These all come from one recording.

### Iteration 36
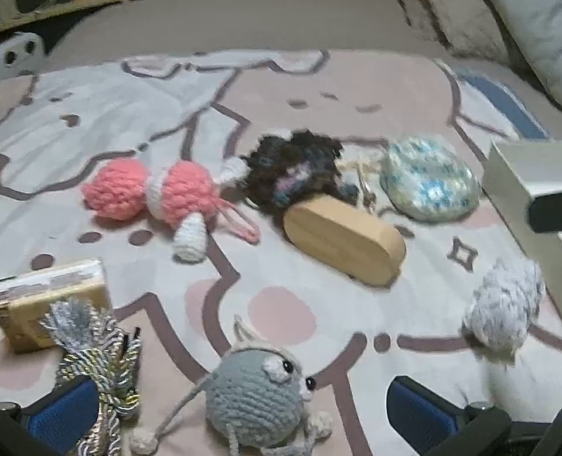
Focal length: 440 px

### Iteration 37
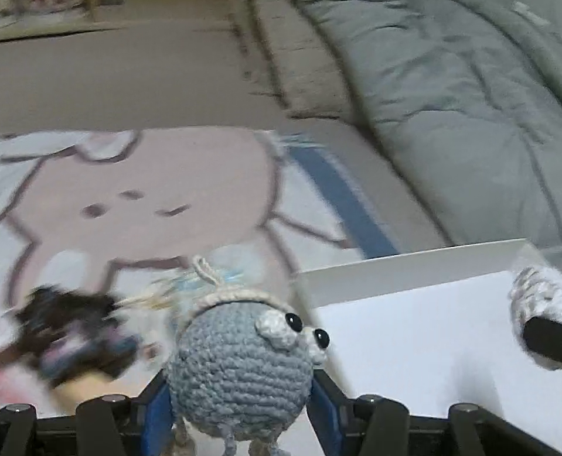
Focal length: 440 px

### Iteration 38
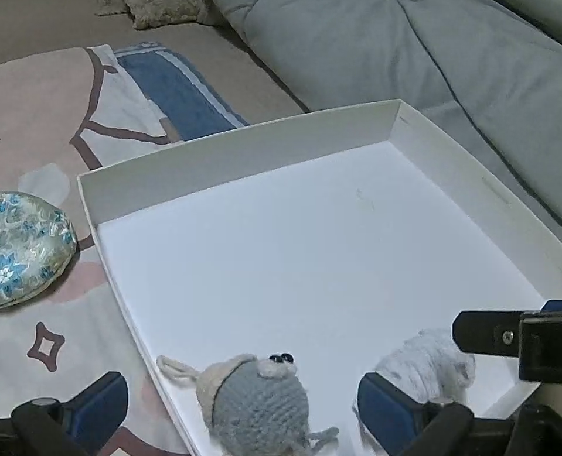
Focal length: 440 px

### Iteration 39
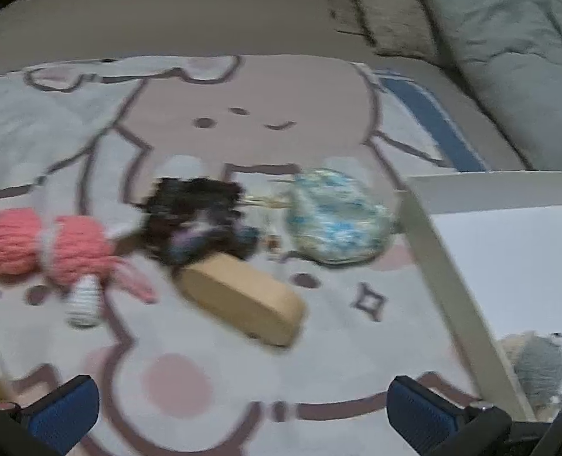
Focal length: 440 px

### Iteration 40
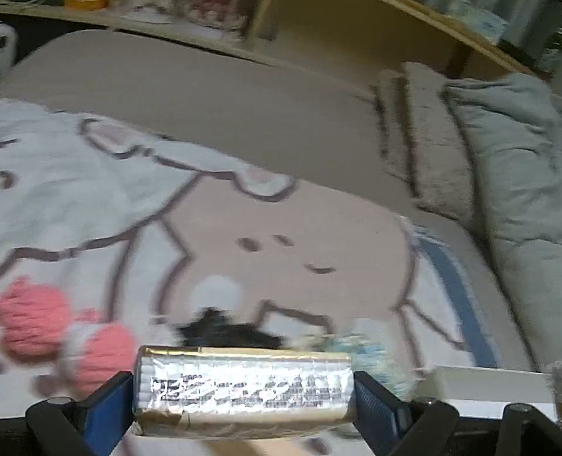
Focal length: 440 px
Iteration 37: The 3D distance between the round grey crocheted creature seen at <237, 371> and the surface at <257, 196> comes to 38.7 centimetres.
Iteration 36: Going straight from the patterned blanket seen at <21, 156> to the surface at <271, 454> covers 40.6 centimetres.
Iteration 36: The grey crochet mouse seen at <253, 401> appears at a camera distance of 19.1 centimetres.
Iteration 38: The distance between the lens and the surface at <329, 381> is 24.9 centimetres.
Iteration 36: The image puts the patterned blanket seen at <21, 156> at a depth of 41.7 centimetres.
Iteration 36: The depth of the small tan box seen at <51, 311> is 21.7 centimetres.
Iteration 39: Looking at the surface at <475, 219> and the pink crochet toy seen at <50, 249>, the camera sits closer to the pink crochet toy seen at <50, 249>.
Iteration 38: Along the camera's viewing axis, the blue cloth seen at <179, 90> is 45.5 centimetres out.
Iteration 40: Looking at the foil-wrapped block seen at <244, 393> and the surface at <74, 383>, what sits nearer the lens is the foil-wrapped block seen at <244, 393>.
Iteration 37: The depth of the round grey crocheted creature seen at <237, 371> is 11.9 centimetres.
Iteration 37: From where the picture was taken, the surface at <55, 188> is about 44.5 centimetres away.
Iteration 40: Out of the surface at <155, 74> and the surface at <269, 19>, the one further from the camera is the surface at <269, 19>.
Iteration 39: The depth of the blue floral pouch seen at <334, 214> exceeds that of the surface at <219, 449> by 12.9 centimetres.
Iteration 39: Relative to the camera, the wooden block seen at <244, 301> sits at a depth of 28.3 centimetres.
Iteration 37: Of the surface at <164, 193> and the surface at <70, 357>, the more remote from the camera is the surface at <164, 193>.
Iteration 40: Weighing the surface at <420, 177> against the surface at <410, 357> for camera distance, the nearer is the surface at <410, 357>.
